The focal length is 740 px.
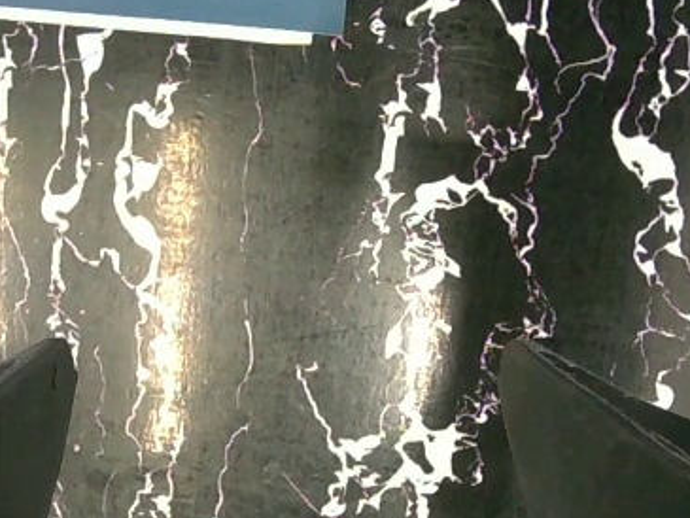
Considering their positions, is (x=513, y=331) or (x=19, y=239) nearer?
(x=513, y=331)

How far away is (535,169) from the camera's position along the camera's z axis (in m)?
0.308

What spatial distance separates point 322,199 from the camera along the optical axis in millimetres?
327

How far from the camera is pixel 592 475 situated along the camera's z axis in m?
0.105

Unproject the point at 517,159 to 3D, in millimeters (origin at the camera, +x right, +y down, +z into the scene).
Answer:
(70, -41, 309)

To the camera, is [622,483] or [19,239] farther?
[19,239]

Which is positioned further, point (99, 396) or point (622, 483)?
point (99, 396)

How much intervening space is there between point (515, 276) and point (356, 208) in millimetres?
73

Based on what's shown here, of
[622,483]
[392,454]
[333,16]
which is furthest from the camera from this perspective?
[392,454]

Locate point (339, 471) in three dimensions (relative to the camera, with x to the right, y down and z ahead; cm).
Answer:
(-0.3, 10.0, 35.0)

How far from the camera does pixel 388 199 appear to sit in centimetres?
32.2

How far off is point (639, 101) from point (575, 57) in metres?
0.030

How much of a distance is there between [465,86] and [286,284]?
11.6 cm

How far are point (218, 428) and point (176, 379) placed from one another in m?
0.031

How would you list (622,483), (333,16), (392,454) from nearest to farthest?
(622,483), (333,16), (392,454)

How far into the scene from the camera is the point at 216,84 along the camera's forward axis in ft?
1.072

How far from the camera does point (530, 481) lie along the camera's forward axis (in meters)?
0.133

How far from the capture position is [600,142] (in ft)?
0.991

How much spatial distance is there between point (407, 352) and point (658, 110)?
0.142 metres

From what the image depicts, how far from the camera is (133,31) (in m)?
0.329

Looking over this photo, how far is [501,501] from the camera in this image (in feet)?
1.106

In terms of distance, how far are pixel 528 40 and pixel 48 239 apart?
0.240m

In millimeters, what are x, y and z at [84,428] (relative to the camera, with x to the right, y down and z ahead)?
(-134, 87, 373)
